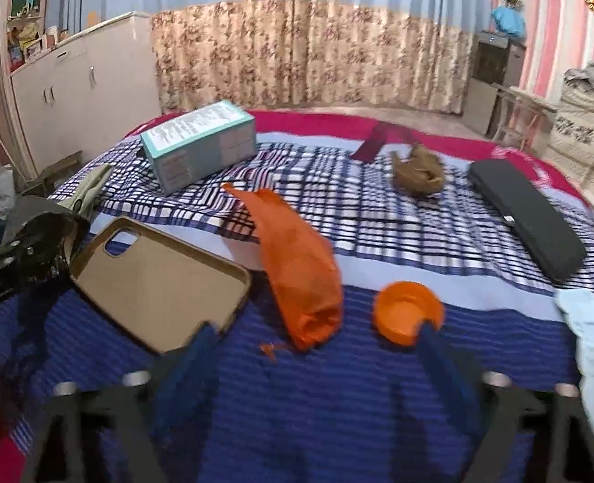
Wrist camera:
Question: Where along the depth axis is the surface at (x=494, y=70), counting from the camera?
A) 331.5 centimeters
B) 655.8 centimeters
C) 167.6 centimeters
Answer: C) 167.6 centimeters

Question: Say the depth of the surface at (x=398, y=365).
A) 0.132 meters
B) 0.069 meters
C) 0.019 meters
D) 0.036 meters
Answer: A) 0.132 meters

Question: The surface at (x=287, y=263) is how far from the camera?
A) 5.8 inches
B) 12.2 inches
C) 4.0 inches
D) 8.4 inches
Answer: A) 5.8 inches

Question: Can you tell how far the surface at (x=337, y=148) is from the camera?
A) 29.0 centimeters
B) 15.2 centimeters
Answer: A) 29.0 centimeters

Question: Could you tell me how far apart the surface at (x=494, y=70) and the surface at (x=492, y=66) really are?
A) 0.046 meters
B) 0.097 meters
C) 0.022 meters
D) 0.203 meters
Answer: A) 0.046 meters

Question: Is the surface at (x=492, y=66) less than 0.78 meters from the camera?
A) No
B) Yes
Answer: A) No

